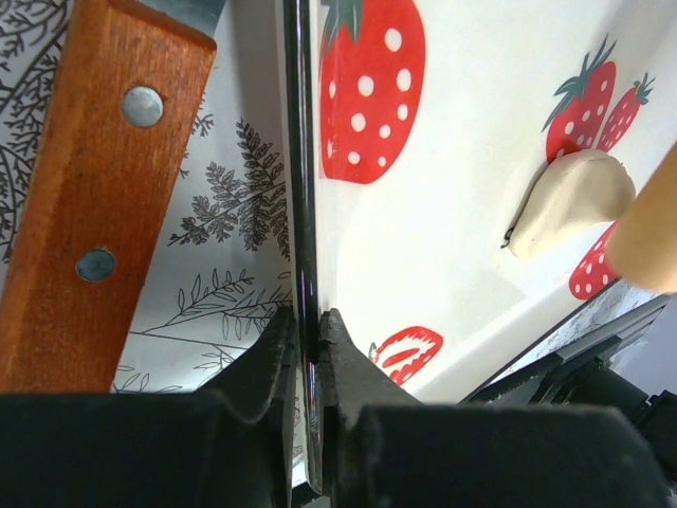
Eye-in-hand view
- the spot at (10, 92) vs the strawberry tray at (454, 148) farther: The strawberry tray at (454, 148).
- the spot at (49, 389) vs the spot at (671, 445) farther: The spot at (671, 445).
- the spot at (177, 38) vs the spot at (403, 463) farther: The spot at (177, 38).
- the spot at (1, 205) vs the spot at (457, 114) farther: The spot at (457, 114).
